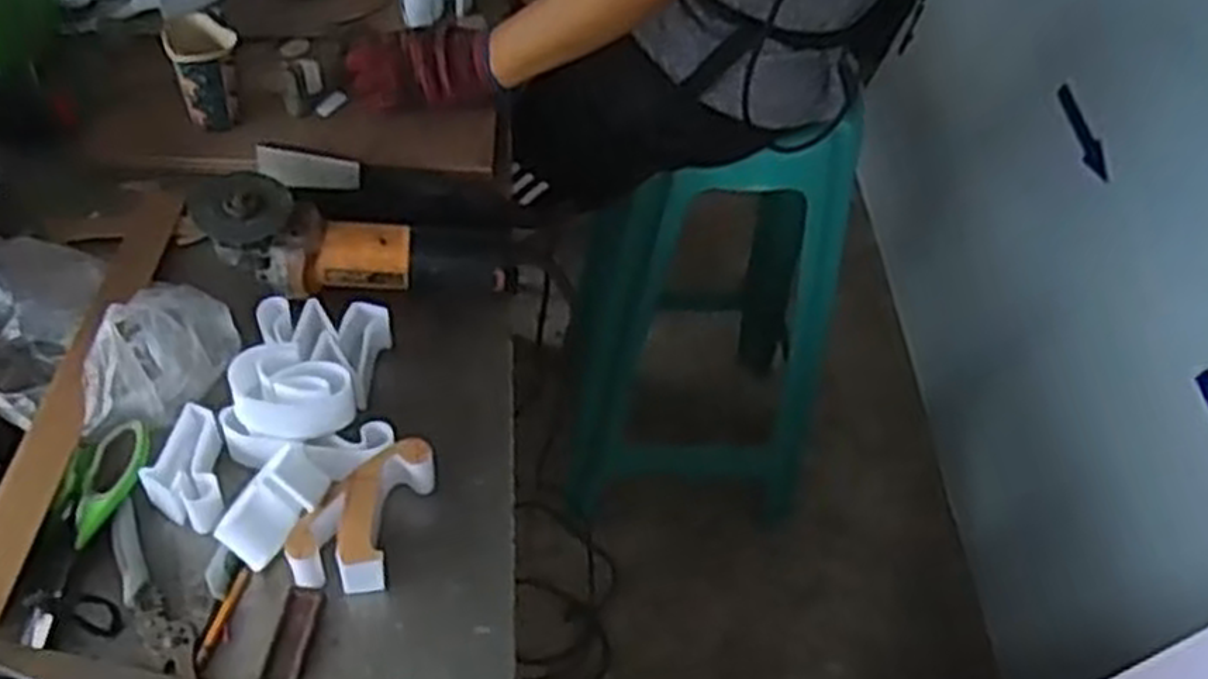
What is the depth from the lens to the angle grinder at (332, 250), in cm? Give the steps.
Edges: (187, 214), (516, 279)
Actual size parallel to the image plane ≈ 29.9 cm
Apparent size = √((516 - 187)² + (279 - 214)²) = 335 px
Focal length ≈ 1060 px
Depth = focal length · actual size / apparent size = 1060 · 29.9 / 335 = 94.6 cm
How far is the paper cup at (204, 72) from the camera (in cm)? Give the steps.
Edges: (199, 12), (202, 130)
Actual size parallel to the image plane ≈ 11.9 cm
Apparent size = √((202 - 199)² + (130 - 12)²) = 118 px
Depth = focal length · actual size / apparent size = 1060 · 11.9 / 118 = 106.9 cm
